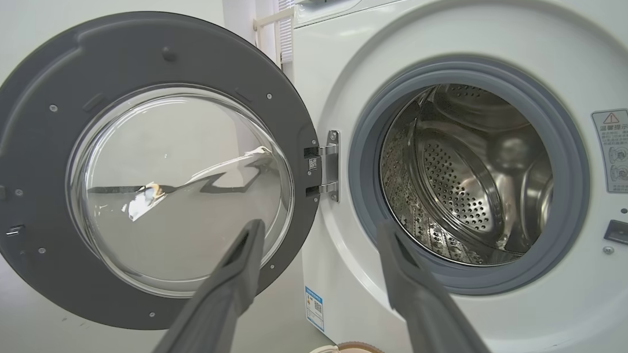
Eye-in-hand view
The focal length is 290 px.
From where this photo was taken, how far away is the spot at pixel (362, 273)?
21.2 inches.

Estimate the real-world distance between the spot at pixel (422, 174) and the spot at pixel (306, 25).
18.2 inches.

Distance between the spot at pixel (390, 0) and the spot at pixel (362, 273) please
17.5 inches.

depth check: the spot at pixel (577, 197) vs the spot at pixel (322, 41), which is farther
The spot at pixel (322, 41).

